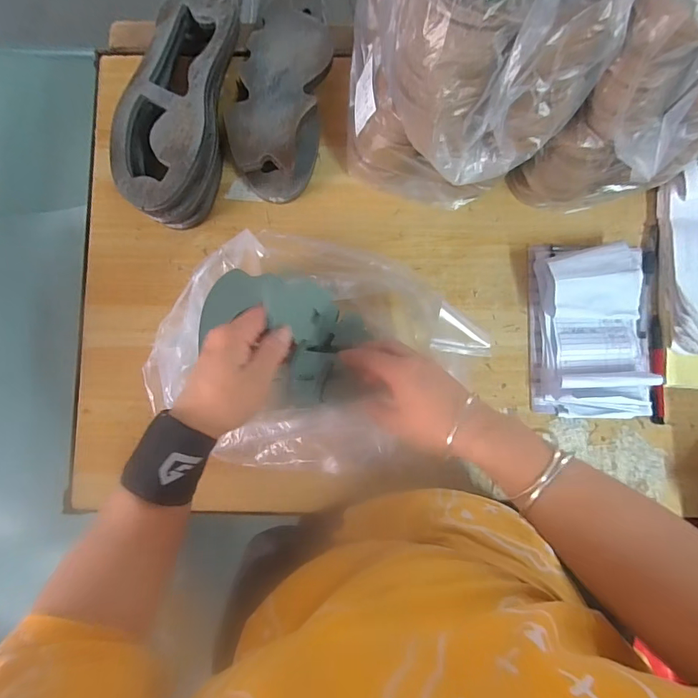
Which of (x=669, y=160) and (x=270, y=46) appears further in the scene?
(x=270, y=46)

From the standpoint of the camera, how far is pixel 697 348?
0.53 meters

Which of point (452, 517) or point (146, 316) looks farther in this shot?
point (146, 316)

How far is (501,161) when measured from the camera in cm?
43.9

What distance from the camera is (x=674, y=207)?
0.55 meters

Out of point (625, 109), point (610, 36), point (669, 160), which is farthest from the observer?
point (669, 160)

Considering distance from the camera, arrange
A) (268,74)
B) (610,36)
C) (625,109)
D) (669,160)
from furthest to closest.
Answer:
(268,74), (669,160), (625,109), (610,36)

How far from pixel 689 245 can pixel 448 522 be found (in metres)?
0.47

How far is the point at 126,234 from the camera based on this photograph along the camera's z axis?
0.52 m

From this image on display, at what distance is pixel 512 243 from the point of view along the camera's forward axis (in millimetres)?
557

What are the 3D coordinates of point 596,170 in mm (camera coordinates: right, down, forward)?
(276, -199, 486)

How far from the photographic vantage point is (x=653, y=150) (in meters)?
0.44

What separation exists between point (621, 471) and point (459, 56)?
497mm

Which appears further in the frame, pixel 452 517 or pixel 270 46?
pixel 270 46

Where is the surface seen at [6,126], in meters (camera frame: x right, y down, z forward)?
(-0.645, -0.418, 0.755)

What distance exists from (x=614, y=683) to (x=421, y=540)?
15.3 cm

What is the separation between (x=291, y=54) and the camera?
1.699 ft

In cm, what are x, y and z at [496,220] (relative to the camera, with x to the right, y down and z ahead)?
(19.2, -16.8, 56.3)

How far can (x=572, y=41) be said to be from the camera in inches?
13.47

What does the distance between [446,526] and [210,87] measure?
53.3 cm

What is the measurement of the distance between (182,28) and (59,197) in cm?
43.3

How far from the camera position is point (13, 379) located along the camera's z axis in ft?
2.30

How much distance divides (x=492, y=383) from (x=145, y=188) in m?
0.48
